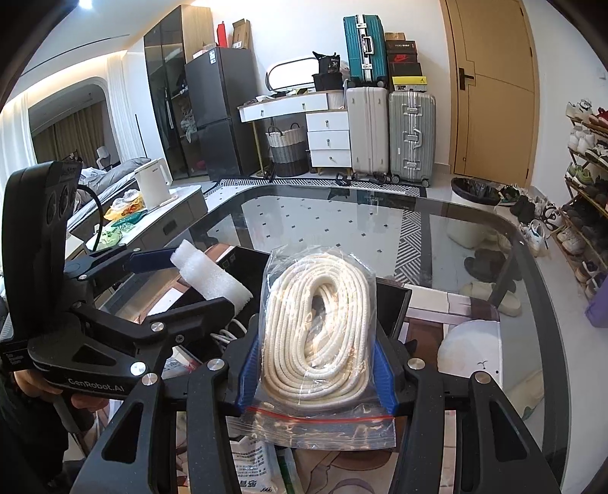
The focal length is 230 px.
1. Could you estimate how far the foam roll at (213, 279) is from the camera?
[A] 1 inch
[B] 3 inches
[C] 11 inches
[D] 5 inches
D
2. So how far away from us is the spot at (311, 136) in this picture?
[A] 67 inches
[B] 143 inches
A
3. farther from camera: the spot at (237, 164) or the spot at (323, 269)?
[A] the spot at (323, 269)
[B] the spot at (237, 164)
B
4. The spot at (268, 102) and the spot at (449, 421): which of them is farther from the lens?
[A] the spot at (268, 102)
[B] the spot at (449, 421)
A
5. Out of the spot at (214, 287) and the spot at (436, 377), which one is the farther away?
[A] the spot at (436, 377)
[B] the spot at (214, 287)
B
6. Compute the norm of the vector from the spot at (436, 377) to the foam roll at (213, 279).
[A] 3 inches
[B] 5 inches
B
